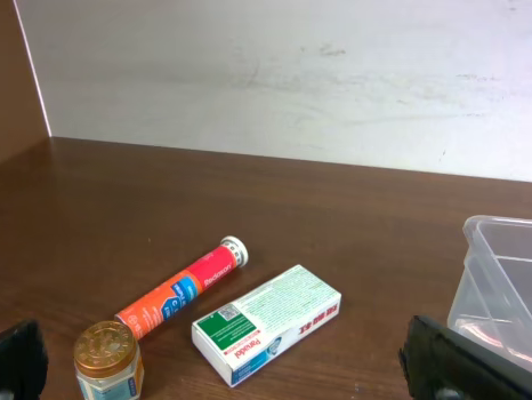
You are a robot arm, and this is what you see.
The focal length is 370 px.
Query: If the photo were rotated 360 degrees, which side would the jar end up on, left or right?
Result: Left
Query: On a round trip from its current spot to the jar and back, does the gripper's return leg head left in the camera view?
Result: No
